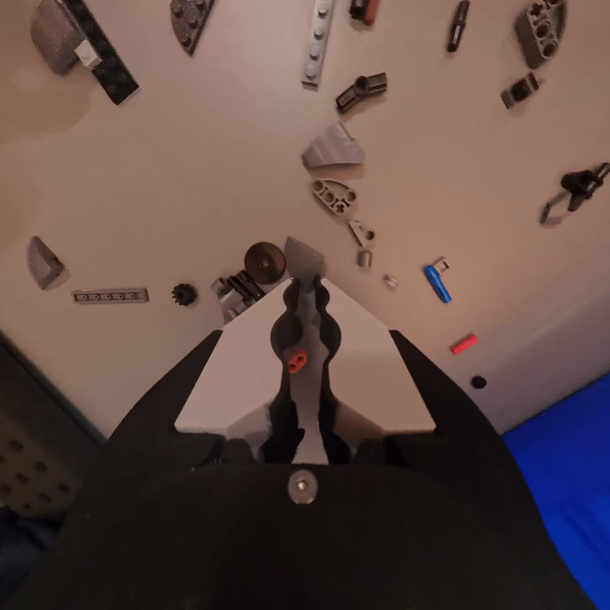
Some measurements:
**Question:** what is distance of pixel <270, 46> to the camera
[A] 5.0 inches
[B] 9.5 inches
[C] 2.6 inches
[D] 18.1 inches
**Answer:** A

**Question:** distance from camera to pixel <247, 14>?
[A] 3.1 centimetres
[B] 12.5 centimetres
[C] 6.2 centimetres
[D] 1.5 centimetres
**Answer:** B

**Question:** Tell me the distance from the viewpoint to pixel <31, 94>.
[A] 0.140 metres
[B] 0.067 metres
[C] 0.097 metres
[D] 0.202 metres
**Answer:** A

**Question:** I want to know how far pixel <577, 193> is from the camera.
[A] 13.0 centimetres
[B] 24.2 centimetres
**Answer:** A

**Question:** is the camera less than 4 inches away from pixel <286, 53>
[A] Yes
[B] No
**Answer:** B

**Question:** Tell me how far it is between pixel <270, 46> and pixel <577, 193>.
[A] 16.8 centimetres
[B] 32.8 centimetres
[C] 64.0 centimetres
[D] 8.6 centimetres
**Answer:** A

